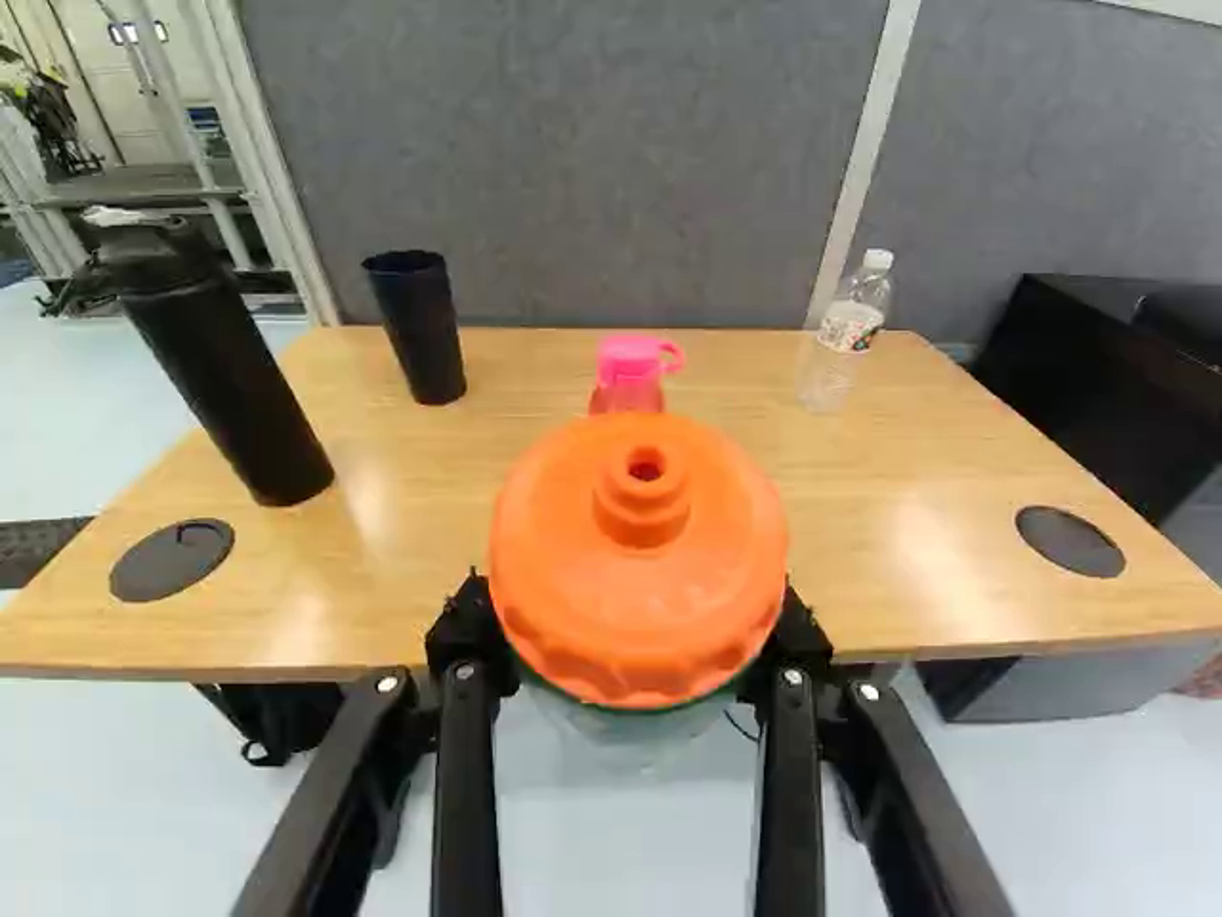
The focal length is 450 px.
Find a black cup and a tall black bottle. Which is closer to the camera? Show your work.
Black cup: at (409, 281), depth ≈ 48.1 cm
Tall black bottle: at (180, 297), depth ≈ 31.5 cm
Compare the depths: 31.5 < 48.1
Closer to the camera: tall black bottle
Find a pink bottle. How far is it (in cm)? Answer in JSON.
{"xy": [634, 362], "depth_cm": 33.5}
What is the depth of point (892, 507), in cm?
46.9
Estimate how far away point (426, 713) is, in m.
0.115
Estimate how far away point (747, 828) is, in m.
0.808
